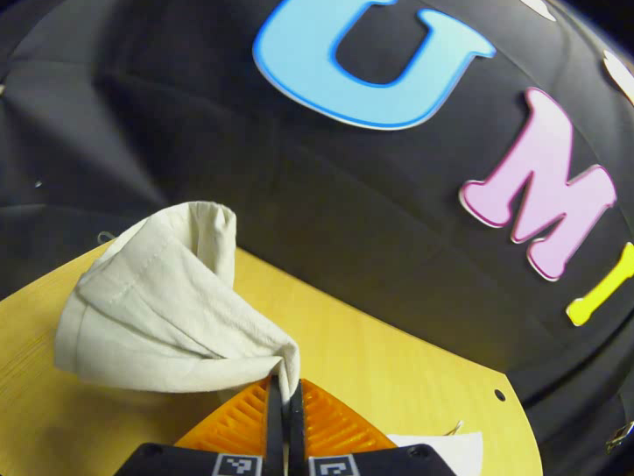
- How distant is the spot at (398, 70) from the spot at (391, 103) in metres?
- 0.059 m
- How distant is the spot at (210, 296) from the spot at (398, 294) in metres?
- 0.475 m
- How distant is the spot at (138, 96) from the spot at (90, 88) in metres?
- 0.129 m
- Let me know the depth of the spot at (138, 96). Measure in metres.
- 0.374 m.
- What is the distance between the camera and the spot at (210, 296) in metres?
- It's about 0.129 m away.
